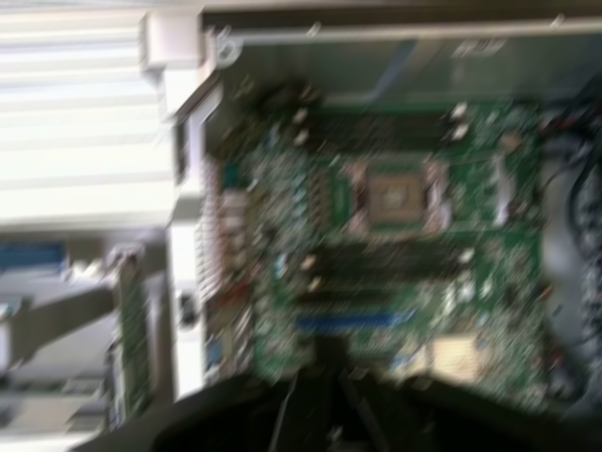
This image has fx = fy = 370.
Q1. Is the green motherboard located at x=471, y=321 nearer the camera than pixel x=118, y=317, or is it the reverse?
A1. It looks like pixel x=118, y=317 is nearer.

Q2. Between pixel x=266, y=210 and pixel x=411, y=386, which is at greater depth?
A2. Pixel x=266, y=210.

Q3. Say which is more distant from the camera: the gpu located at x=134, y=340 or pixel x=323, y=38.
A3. The gpu located at x=134, y=340, by depth.

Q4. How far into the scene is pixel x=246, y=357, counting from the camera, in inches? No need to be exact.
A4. That's 13 inches.

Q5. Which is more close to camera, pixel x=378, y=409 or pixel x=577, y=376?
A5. Closer: pixel x=378, y=409

